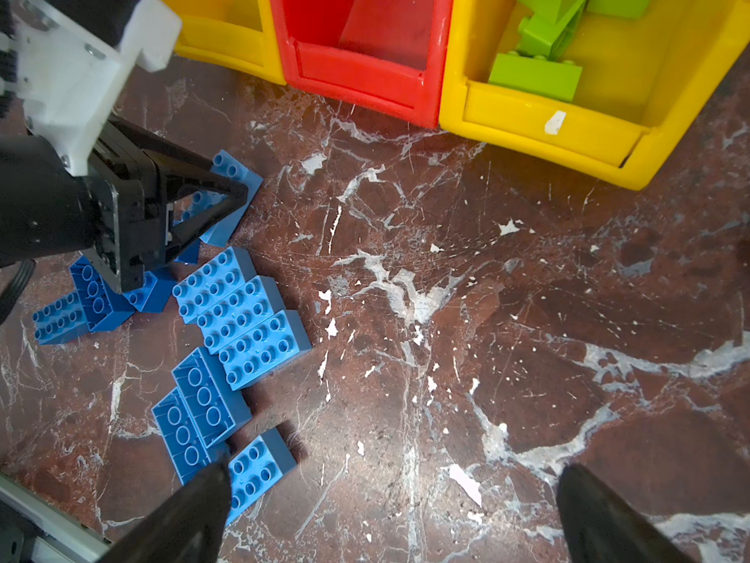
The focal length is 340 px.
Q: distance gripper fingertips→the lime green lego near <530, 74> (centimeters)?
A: around 21 cm
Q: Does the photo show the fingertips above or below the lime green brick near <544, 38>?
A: below
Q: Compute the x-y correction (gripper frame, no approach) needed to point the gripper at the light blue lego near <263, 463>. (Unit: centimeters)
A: left 9 cm, then down 13 cm
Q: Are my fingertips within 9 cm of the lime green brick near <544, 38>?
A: no
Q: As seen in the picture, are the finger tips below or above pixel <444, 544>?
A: above
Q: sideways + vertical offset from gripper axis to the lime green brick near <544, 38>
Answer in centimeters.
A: right 9 cm, then up 12 cm
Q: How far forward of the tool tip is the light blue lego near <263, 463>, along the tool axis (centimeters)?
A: around 10 cm
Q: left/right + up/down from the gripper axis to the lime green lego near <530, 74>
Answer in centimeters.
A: right 8 cm, then up 10 cm
